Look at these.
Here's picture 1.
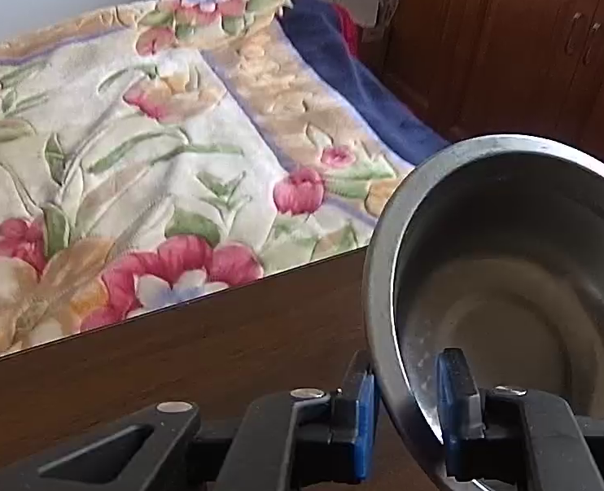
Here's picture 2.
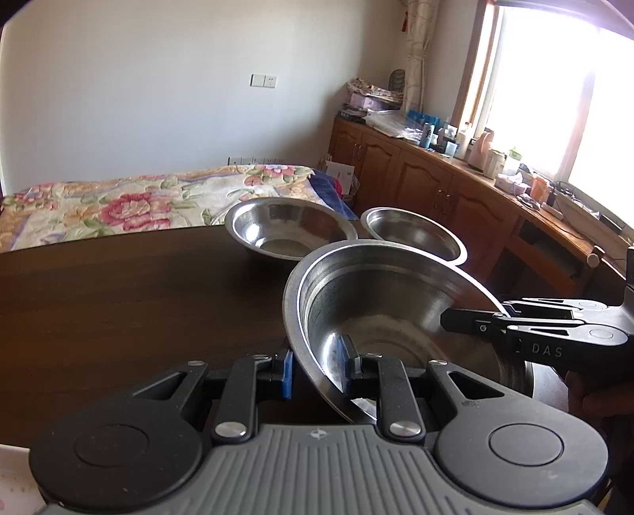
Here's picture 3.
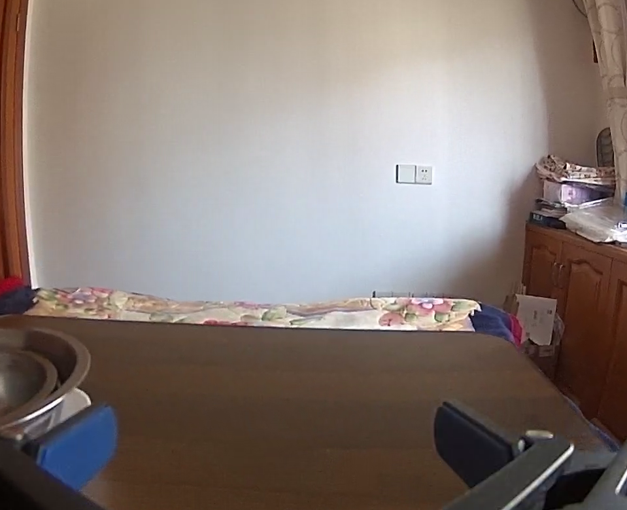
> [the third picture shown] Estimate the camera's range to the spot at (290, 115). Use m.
2.208 meters.
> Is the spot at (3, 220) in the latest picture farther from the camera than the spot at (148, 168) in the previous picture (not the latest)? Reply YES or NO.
NO.
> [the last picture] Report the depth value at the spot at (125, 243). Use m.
2.306 meters.
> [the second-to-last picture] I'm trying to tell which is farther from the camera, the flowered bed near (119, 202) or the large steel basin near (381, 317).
The flowered bed.
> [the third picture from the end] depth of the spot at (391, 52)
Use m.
1.823 meters.
